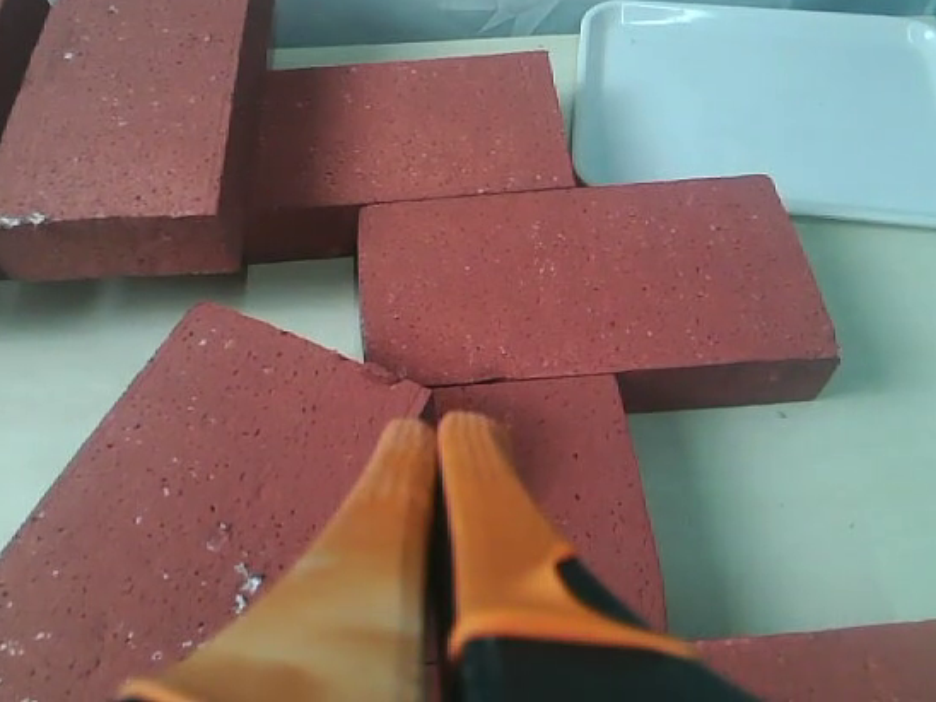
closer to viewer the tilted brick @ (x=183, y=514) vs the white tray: The tilted brick
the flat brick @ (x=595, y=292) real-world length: 23.3 cm
